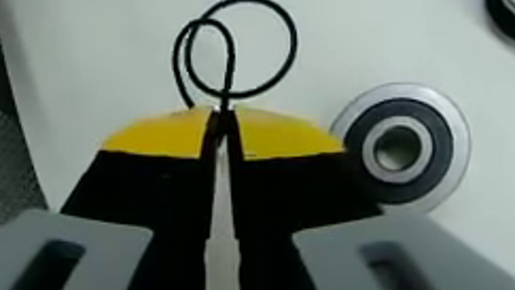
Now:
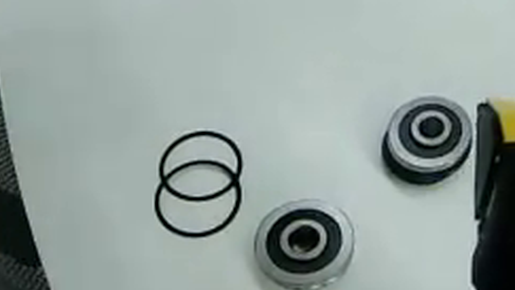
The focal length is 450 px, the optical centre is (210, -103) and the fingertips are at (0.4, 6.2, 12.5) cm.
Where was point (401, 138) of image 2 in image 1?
out of view
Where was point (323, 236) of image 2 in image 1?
[426, 141]
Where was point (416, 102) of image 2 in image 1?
out of view
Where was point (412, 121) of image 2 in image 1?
out of view
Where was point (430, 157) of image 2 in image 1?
out of view
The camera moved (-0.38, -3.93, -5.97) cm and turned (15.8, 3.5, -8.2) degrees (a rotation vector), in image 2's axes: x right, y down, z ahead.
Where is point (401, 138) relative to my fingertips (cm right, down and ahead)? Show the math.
Same point in image 1: out of view, so can't triangulate
Depth by eye ≈ 17.1 cm
Right of the camera ≈ 8.7 cm
Down from the camera ≈ 11.1 cm
From the fingertips = (right, down, depth) − fingertips = (8.7, 11.1, 17.1) − (0.4, 6.2, 12.5) = (8.3, 4.9, 4.6) cm
Between the fingers? no
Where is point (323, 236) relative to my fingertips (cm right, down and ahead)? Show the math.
Same point in image 1: (426, 141)
Lens distortion: too large to triangulate
Depth by eye ≈ 13.8 cm
Right of the camera ≈ 4.5 cm
Down from the camera ≈ 13.6 cm
From the fingertips = (right, down, depth) − fingertips = (4.5, 13.6, 13.8) − (0.4, 6.2, 12.5) = (4.1, 7.4, 1.3) cm
Between the fingers? no
